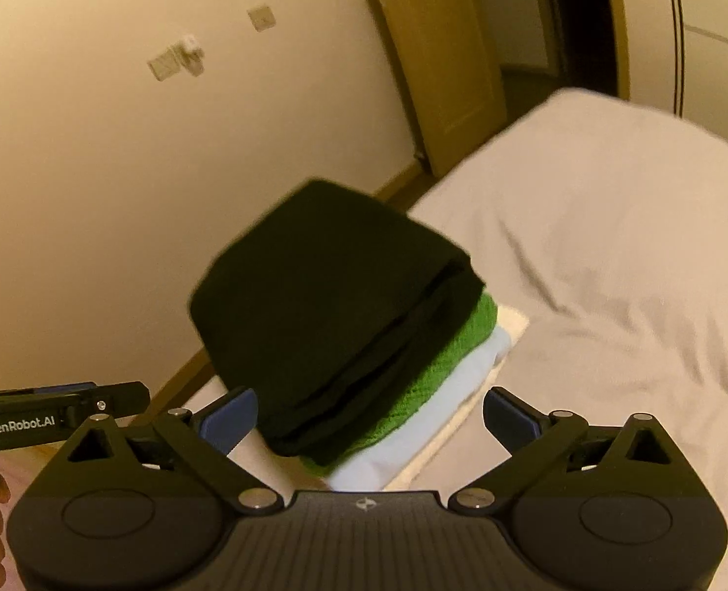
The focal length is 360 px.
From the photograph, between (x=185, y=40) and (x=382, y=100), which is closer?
(x=185, y=40)

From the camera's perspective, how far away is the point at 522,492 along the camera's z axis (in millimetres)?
55

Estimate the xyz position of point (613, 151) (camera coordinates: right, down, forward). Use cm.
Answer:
(55.4, -32.8, 63.4)

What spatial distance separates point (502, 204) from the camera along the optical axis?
24.62 inches

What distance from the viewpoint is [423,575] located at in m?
0.038

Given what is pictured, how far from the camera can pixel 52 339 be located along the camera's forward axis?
0.928 metres

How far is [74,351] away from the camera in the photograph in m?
1.005

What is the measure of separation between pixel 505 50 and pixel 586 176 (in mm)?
2922

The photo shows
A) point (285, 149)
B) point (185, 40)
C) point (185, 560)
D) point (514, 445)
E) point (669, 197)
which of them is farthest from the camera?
point (285, 149)

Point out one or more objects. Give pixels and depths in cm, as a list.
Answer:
- wall (100, 196): 92.3 cm

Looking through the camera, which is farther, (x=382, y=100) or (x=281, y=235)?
(x=382, y=100)

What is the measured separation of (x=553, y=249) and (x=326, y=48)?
1.278 m

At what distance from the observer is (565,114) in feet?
2.594

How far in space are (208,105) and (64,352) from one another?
1.005m

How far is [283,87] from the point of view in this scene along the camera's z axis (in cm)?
122.2

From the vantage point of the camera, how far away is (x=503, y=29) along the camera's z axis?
2.430m

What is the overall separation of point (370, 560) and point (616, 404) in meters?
0.453

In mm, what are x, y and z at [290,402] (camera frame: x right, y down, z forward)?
(-52, 76, 252)
